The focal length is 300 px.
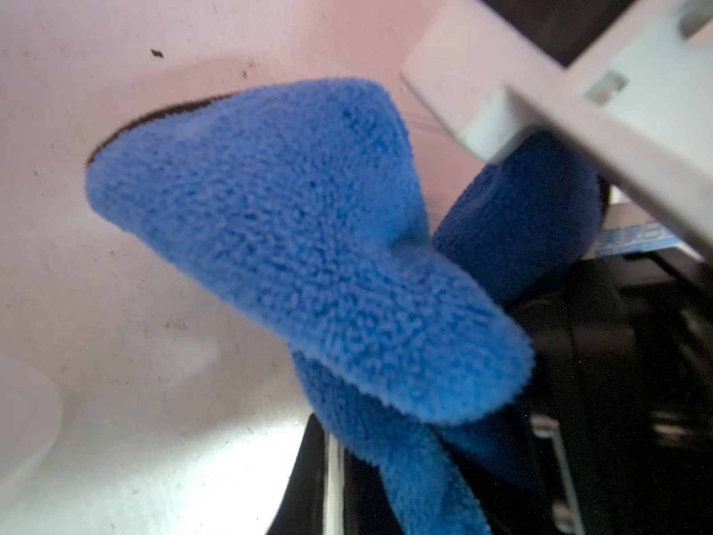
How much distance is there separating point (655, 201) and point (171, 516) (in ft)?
0.551

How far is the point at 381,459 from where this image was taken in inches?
2.97

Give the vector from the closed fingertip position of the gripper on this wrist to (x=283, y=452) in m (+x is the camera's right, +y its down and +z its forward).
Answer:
(-0.023, 0.024, 0.031)

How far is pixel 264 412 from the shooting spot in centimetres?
12.4

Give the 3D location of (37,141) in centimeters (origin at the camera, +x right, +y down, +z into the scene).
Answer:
(-11.5, -4.3, 9.7)

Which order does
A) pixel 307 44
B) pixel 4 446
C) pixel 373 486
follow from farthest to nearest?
pixel 307 44, pixel 4 446, pixel 373 486

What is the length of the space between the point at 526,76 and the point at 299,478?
95 mm

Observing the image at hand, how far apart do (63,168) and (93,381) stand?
0.242 ft

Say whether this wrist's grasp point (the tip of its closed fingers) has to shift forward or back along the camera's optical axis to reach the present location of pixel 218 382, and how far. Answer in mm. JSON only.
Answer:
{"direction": "forward", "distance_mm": 22}

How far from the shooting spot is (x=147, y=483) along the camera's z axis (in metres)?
0.107

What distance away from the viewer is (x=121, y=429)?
104 millimetres

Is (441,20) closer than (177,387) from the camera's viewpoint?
Yes

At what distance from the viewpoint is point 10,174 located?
0.093m

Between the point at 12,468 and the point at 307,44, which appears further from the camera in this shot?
the point at 307,44

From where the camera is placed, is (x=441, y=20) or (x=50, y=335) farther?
(x=50, y=335)

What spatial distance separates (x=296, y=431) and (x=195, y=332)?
2.31 inches

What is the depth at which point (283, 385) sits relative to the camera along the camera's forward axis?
0.127 meters

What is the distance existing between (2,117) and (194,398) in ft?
0.382

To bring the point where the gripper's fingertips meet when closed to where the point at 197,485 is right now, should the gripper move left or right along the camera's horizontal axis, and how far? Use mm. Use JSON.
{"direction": "left", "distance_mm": 54}

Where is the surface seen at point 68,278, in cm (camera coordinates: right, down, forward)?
(-10.4, 0.4, 9.9)

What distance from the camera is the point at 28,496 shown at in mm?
94

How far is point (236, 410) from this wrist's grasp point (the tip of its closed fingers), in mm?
48

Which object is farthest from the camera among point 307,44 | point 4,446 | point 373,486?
point 307,44

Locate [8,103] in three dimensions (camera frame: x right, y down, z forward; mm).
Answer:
(-123, -54, 94)

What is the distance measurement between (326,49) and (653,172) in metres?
0.130

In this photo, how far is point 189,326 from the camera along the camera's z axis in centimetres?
11.4

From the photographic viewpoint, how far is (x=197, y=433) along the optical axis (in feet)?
0.374
